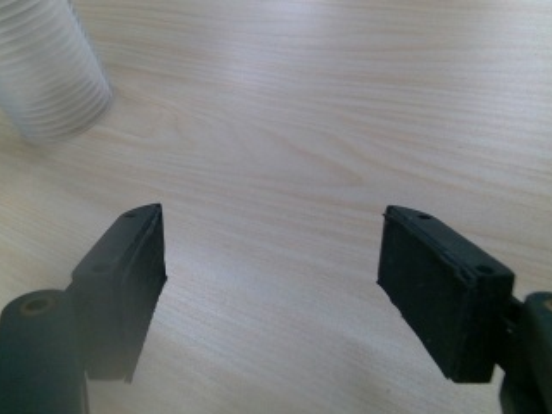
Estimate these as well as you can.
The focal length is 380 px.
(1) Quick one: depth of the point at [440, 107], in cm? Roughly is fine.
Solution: roughly 21 cm
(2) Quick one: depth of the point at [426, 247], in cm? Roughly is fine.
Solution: roughly 8 cm
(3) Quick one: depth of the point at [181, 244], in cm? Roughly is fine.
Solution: roughly 17 cm
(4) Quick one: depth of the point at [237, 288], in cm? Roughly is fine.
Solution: roughly 16 cm
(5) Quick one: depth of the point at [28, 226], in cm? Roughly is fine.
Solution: roughly 19 cm
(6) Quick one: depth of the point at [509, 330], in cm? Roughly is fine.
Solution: roughly 7 cm
